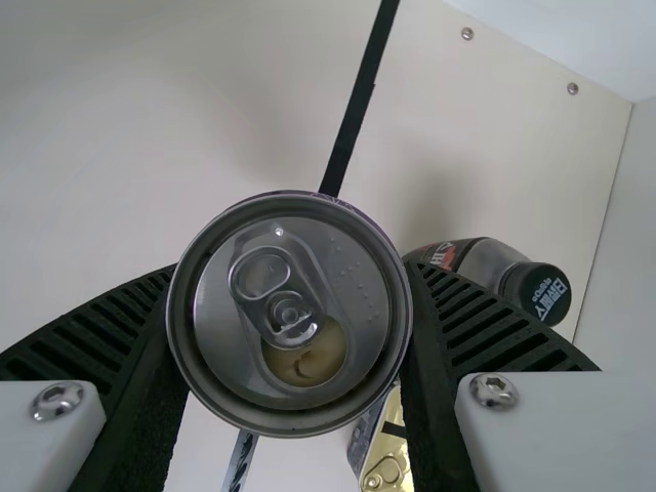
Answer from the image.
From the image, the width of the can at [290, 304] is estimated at 2 in.
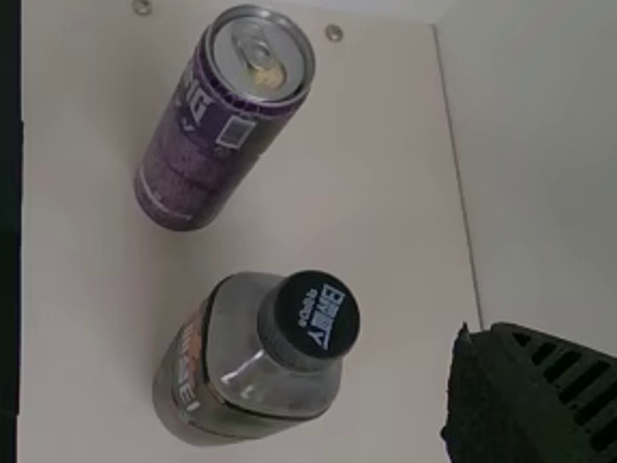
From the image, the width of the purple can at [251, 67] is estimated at 2 in.
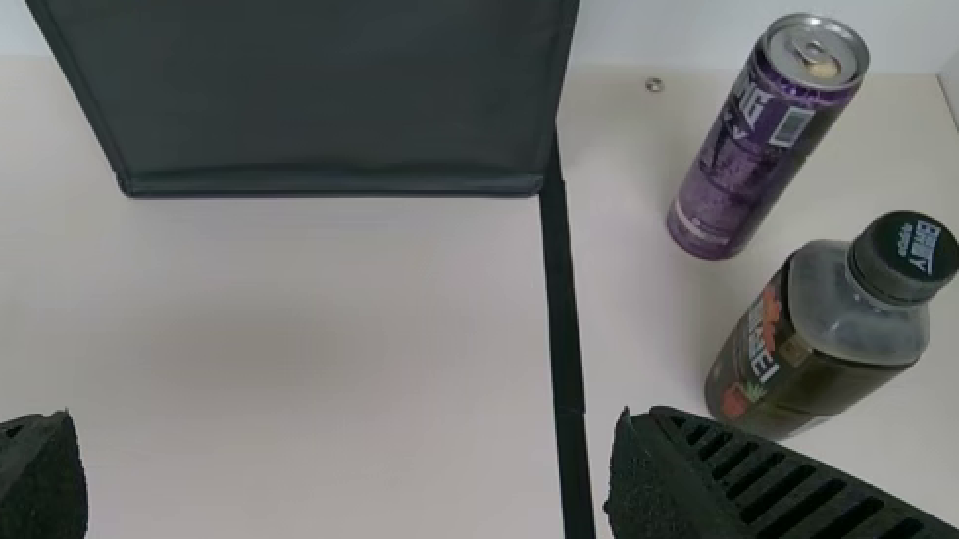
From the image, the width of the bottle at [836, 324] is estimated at 3 in.
